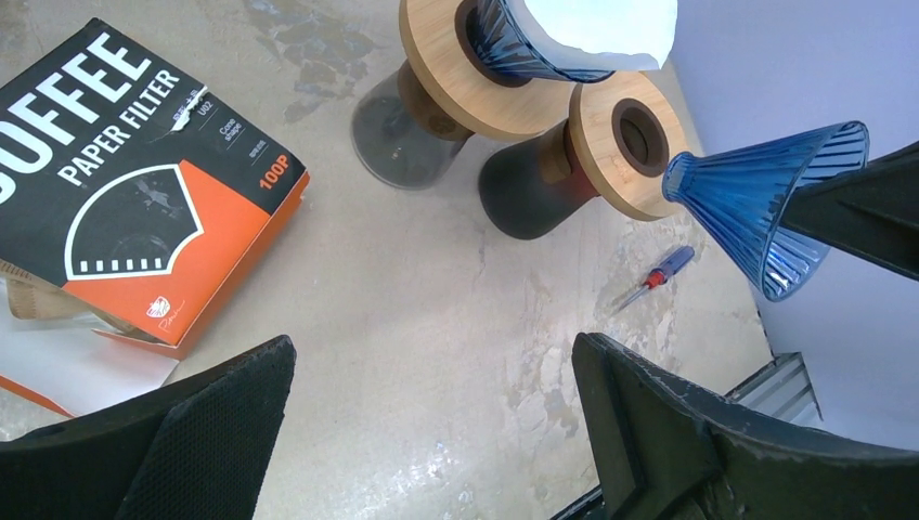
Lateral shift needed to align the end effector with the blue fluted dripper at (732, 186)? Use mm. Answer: Looks like 149 mm to the right.
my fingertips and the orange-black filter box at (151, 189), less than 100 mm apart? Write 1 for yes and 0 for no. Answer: 0
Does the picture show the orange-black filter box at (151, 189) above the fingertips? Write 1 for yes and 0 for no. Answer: 1.
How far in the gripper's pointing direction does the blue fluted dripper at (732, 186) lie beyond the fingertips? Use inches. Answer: 4.4 in in the pointing direction.
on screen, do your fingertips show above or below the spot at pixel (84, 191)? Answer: In the picture, the fingertips are below the spot at pixel (84, 191).
